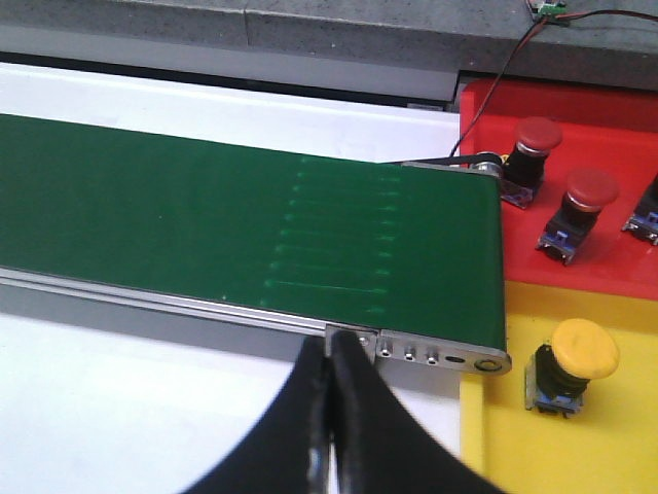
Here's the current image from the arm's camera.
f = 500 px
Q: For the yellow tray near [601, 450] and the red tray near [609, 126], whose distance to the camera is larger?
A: the red tray
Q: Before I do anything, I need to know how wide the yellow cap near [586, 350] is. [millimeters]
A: 36mm
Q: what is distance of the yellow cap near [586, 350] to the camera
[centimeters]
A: 29.4cm
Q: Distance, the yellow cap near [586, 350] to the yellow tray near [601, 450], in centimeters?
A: 8.5cm
